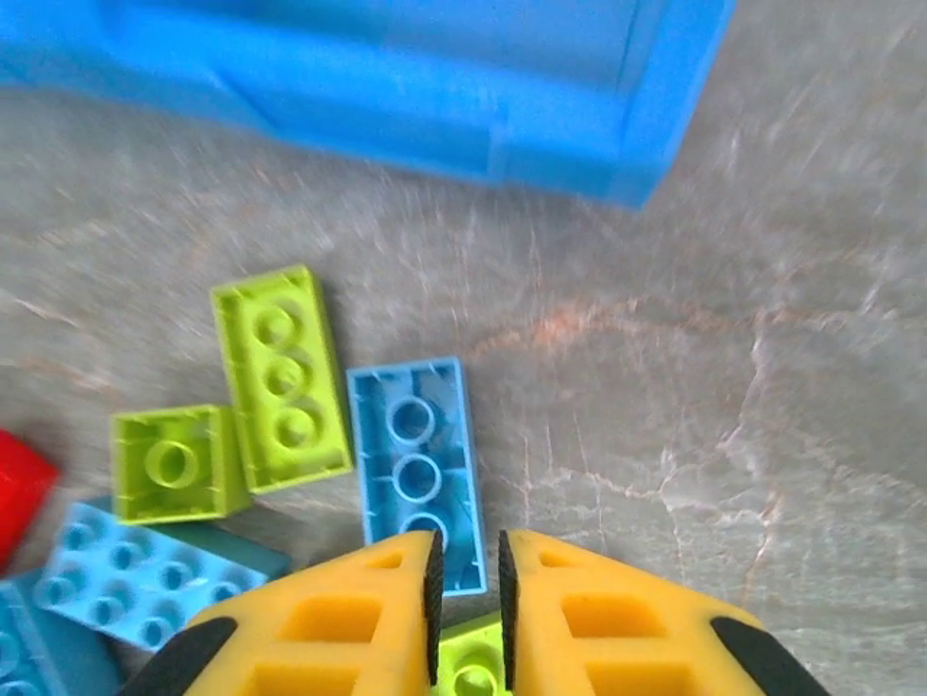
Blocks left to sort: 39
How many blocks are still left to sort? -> 39 blocks
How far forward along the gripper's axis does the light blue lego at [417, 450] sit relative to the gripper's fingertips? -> About 6.5 cm.
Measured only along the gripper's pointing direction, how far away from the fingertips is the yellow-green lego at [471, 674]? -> About 3.6 cm.
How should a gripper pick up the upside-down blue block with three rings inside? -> Grip its long sides gently
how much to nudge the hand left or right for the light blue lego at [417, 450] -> Left by 1.5 cm.
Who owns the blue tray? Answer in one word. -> Unknown
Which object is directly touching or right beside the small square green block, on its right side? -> The longer green block
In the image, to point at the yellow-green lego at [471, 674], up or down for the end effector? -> Down.
